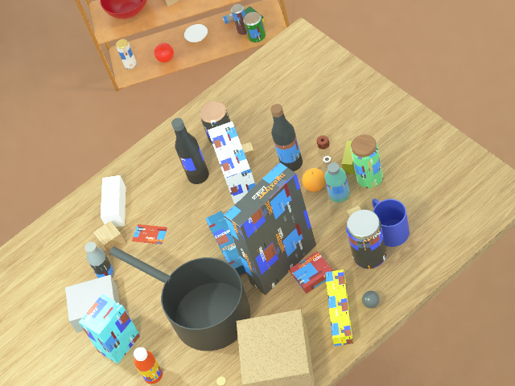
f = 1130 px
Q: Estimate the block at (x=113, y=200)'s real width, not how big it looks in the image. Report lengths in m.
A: 0.06 metres
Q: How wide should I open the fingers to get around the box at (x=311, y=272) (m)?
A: 0.09 metres
